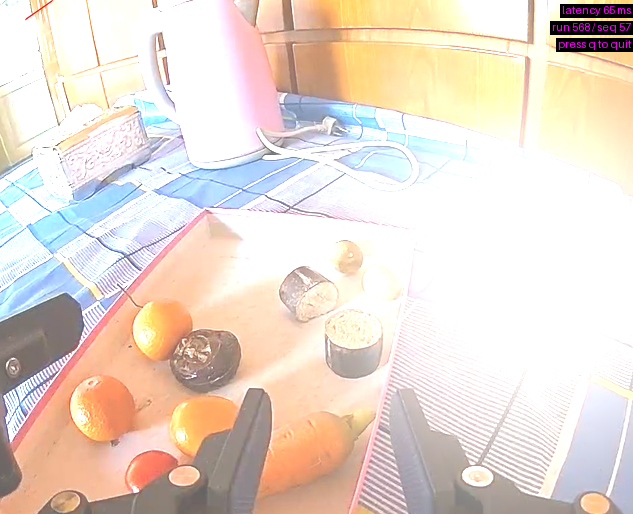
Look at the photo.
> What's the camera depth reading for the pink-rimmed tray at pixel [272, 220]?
Roughly 34.0 cm from the viewpoint.
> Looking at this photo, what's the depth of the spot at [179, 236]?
Estimated at 32.4 cm.
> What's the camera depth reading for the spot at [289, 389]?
22.7 cm or so.
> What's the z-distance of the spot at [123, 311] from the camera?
Approximately 26.3 cm.
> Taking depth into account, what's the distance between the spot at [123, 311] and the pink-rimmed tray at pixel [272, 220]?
roughly 14.3 cm
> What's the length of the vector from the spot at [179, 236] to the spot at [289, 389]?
They're about 16.7 cm apart.
